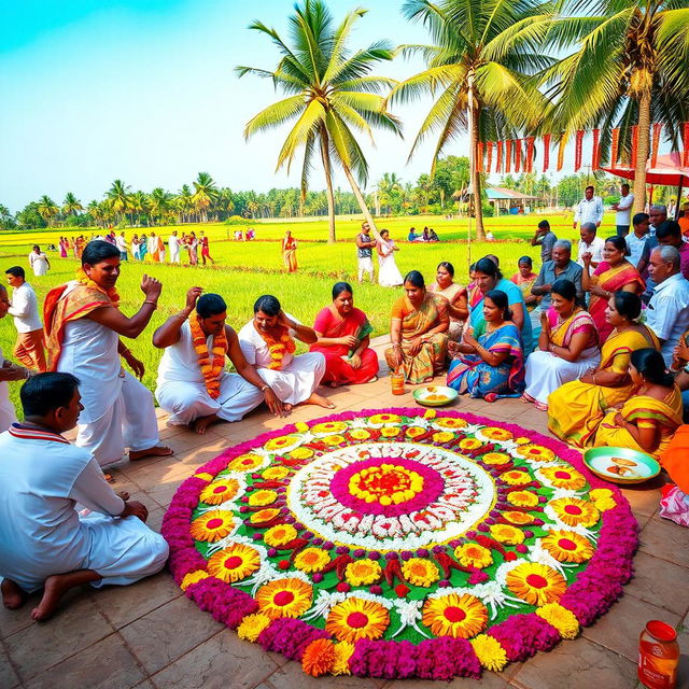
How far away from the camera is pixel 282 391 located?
192 inches

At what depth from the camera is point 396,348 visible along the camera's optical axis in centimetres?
541

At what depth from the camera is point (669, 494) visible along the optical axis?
287 cm

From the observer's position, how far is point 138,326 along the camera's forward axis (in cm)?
329

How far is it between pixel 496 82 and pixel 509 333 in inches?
503

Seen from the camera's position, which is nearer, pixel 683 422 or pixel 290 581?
pixel 290 581

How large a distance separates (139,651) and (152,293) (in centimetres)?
221

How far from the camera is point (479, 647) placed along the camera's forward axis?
2.01m

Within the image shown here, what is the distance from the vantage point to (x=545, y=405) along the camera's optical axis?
14.9ft

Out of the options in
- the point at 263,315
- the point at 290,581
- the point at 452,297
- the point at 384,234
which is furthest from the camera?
the point at 384,234

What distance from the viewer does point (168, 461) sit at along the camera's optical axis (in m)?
3.91

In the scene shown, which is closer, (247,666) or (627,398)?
(247,666)

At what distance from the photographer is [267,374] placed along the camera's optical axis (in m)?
4.82

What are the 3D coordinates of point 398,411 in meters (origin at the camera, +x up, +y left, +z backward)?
(-0.65, -0.53, -4.57)

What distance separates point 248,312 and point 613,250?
711 cm

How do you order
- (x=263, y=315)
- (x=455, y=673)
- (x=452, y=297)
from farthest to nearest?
(x=452, y=297) > (x=263, y=315) > (x=455, y=673)

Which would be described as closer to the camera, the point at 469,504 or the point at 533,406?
the point at 469,504

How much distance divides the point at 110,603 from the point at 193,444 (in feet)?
6.12

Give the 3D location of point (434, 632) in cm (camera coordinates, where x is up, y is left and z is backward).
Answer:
(-129, -40, -211)

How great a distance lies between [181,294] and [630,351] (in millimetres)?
11548

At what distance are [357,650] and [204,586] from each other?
2.90 feet

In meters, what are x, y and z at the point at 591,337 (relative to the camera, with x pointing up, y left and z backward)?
(0.06, -2.28, -4.36)

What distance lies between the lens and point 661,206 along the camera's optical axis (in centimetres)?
671
